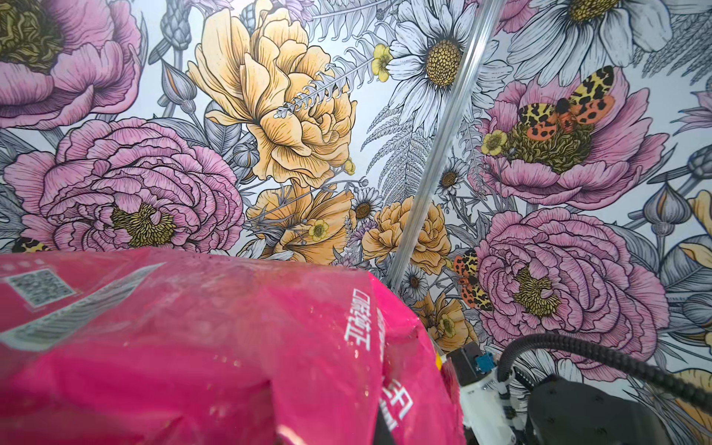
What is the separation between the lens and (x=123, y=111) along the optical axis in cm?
40.0

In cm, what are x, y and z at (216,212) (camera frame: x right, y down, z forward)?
(-28.3, -0.4, 54.1)

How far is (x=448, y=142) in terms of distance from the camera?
0.73 meters

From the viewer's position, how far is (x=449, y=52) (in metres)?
0.62

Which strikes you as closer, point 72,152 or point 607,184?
point 72,152

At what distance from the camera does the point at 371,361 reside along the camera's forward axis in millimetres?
79

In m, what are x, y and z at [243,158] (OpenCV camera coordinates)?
(-0.215, -0.107, 0.517)

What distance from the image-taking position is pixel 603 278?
46.6 cm

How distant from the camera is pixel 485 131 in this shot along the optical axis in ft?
2.09

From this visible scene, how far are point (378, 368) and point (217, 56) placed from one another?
20.05 inches

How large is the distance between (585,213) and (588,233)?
0.04 metres

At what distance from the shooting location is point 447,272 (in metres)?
0.77

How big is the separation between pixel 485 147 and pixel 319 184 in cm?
43.4

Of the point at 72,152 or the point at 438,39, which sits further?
the point at 438,39

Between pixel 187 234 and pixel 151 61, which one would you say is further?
pixel 187 234

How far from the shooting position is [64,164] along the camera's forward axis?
39.5 cm

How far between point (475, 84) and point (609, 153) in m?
0.33
